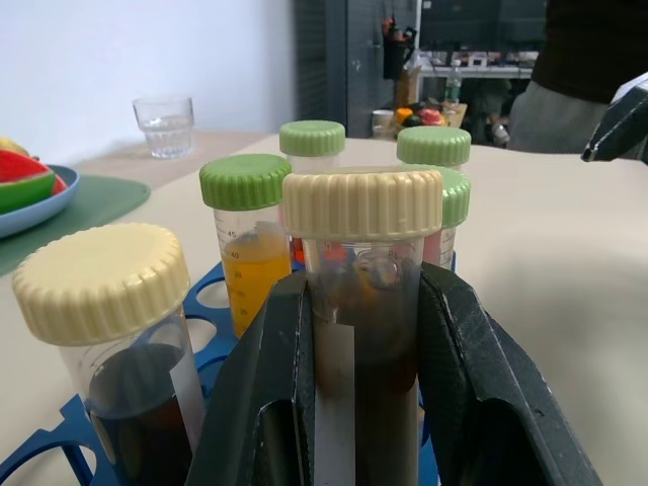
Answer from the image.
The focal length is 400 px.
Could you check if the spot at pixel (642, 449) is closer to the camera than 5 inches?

No

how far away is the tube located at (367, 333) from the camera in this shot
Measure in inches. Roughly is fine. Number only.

3

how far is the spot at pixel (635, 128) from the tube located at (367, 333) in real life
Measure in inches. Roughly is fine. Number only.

5

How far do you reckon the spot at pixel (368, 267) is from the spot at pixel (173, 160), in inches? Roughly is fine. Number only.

23

